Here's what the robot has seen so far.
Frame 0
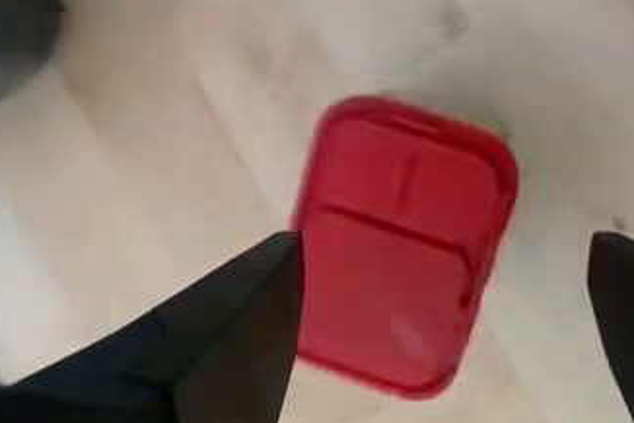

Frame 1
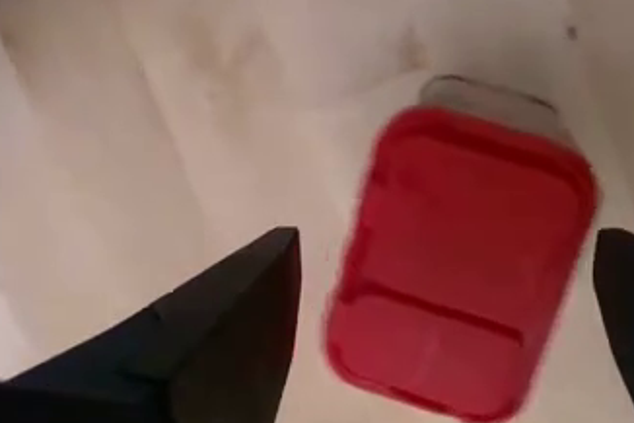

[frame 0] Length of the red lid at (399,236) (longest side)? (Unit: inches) 2.5 inches
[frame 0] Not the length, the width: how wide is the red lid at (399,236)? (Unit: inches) 1.8 inches
